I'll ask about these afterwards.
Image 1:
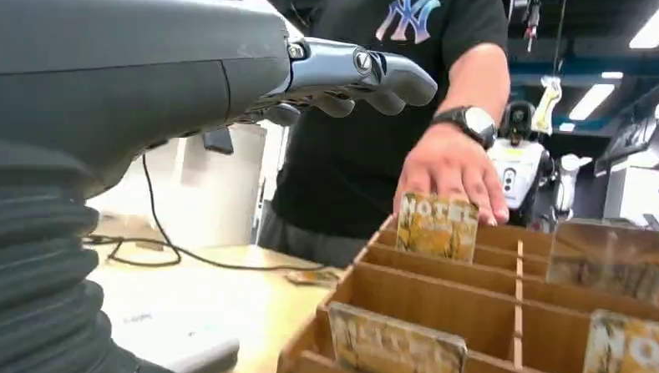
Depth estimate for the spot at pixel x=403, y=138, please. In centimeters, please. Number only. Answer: 67.7
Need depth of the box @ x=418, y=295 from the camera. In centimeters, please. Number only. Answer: 21.3
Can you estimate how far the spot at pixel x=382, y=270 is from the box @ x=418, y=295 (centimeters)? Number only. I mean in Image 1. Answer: 2.6
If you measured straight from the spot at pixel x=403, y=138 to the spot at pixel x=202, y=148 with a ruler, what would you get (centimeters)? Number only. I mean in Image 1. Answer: 36.1
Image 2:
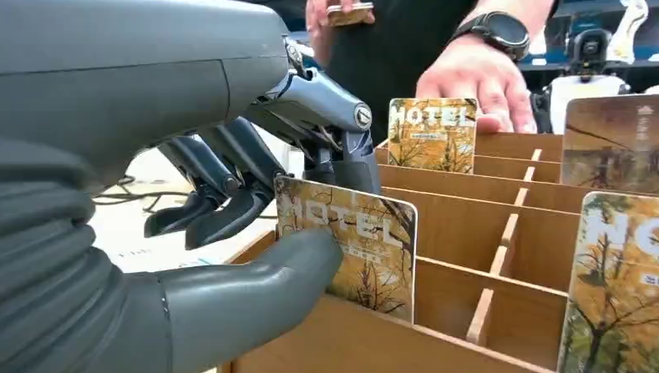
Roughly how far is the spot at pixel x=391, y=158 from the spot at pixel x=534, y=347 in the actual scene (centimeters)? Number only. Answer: 13.5
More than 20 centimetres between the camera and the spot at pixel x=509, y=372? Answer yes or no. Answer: No.
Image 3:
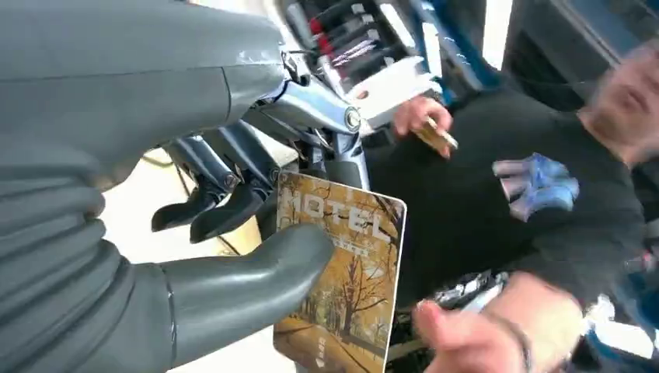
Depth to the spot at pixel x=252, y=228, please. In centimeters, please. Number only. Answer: 70.5
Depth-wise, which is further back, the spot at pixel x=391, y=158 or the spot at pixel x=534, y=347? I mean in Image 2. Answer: spot at pixel x=391, y=158
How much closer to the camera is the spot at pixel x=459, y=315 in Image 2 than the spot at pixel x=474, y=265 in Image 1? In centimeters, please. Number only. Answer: 10.7
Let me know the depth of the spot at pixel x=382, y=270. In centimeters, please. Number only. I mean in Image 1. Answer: 22.2
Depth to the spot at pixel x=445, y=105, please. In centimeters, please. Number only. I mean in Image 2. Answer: 20.0
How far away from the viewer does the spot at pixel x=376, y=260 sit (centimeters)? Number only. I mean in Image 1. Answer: 24.8
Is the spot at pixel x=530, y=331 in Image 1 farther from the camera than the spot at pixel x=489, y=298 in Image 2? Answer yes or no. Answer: Yes.
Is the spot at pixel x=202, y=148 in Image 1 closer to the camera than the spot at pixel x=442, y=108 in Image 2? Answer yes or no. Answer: No.
